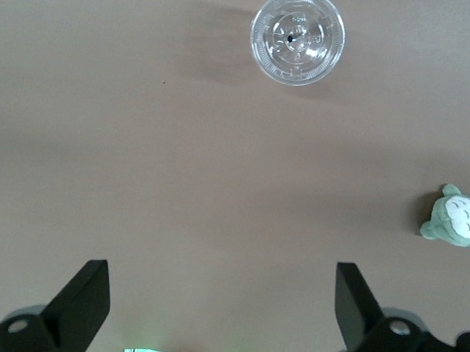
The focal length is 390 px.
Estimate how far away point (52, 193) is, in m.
0.583
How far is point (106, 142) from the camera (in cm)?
56.7
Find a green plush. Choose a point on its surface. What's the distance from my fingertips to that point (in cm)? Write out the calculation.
Where the fingertips would meet: pixel (226, 271), depth: about 16.4 cm
Green plush: pixel (463, 221), depth: about 55.3 cm
Ahead = object depth - fingertip depth = 55.3 - 16.4 = 38.9 cm
Right of the fingertips: about 31.6 cm
Down from the fingertips: about 7.1 cm
Straight-line distance = sqrt(ahead^2 + right^2 + down^2) = sqrt(38.9^2 + 31.6^2 + 7.1^2) = 50.6 cm
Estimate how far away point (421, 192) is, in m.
0.612
